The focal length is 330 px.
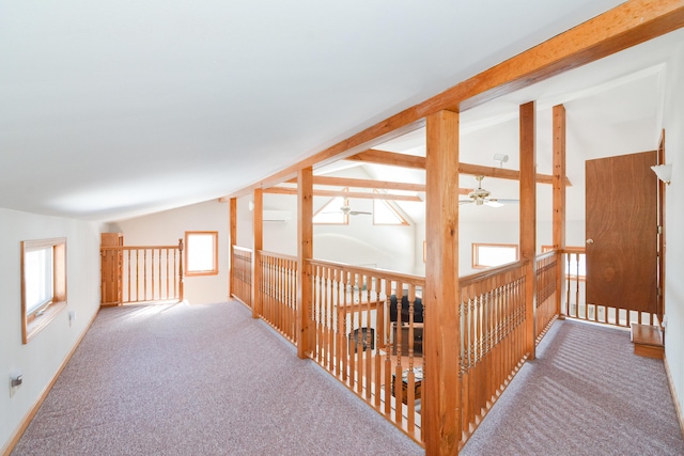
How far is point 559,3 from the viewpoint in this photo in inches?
32.0

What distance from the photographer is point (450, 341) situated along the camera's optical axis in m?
1.67

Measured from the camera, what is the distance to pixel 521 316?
2.85m

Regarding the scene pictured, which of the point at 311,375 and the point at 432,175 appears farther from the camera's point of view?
the point at 311,375

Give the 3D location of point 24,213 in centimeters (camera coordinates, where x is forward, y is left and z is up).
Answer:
(220, 213, 10)

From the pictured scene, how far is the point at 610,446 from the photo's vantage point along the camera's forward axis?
1.82 meters

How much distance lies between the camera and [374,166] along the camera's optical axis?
28.8 feet

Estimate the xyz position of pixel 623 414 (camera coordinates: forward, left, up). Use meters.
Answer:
(2.10, -1.80, -1.20)

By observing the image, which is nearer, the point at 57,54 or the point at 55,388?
the point at 57,54

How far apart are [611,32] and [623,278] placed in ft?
11.6

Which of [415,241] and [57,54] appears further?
[415,241]

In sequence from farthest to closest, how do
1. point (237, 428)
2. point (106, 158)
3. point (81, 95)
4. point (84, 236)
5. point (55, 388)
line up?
point (84, 236)
point (55, 388)
point (237, 428)
point (106, 158)
point (81, 95)

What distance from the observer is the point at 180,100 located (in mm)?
894

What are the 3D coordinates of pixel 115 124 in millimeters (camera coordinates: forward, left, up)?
(935, 644, 296)

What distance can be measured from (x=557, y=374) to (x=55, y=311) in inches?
166

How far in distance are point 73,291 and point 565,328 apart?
5442mm

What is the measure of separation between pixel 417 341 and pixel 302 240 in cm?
443

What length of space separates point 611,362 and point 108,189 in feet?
13.6

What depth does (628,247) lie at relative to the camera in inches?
135

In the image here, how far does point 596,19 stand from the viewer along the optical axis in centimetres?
97

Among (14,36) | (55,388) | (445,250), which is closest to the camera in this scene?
(14,36)

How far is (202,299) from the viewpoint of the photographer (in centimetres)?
732

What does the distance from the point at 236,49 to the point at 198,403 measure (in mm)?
2430
